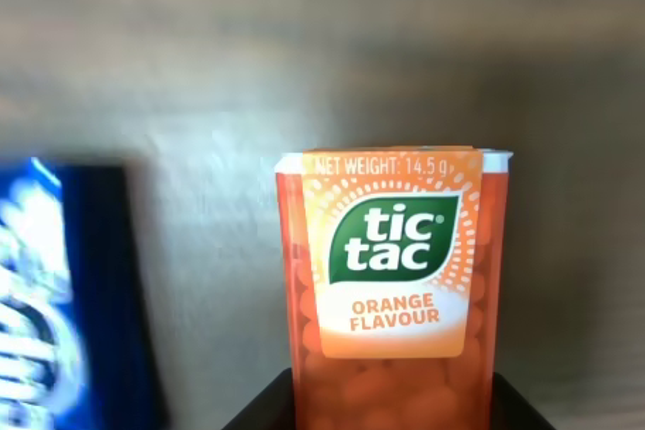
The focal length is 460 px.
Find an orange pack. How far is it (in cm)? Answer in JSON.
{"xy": [391, 210], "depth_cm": 7.2}
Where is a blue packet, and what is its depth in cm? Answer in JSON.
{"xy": [51, 408], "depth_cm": 10.6}
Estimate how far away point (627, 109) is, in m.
0.124
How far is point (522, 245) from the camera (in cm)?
12.8
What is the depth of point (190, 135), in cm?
11.9
